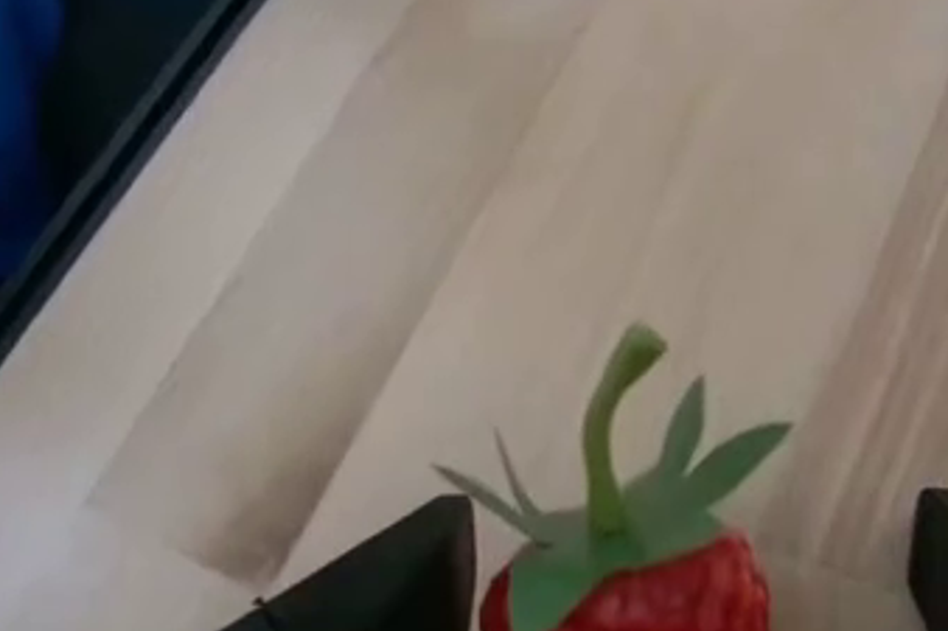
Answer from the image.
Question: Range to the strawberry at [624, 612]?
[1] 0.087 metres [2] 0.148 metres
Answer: 1

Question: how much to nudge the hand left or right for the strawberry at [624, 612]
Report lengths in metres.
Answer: 0.009 metres left

